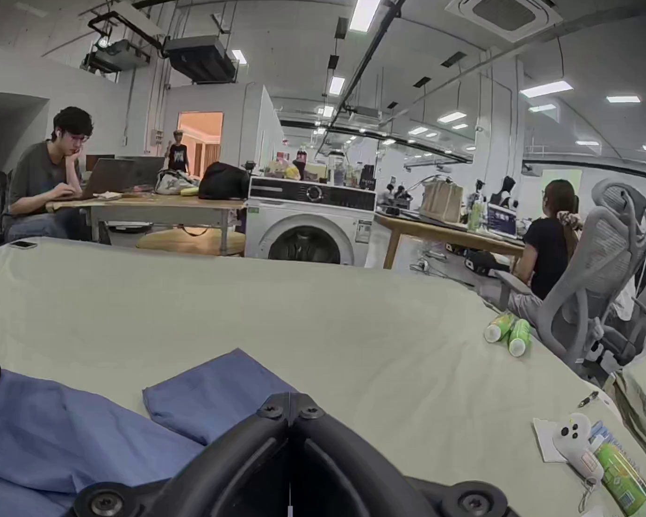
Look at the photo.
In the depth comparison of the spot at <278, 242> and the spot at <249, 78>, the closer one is the spot at <278, 242>.
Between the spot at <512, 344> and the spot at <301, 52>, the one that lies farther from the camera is the spot at <301, 52>.
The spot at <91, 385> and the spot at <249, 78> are 8.48 meters apart.
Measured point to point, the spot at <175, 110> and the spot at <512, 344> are 6.96 meters apart.
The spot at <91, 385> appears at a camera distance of 0.23 meters.
